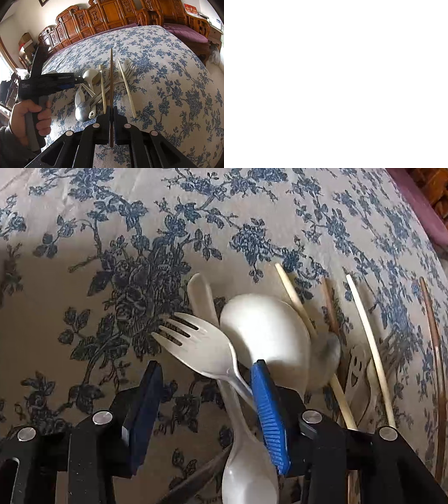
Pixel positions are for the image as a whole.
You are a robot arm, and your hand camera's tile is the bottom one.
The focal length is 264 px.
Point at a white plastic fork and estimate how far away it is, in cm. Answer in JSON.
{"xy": [200, 340], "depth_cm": 13.2}
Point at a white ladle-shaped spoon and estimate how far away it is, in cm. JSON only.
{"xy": [268, 327], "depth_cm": 12.9}
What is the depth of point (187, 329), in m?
0.137
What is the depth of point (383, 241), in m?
0.263
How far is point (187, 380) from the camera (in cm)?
13.2
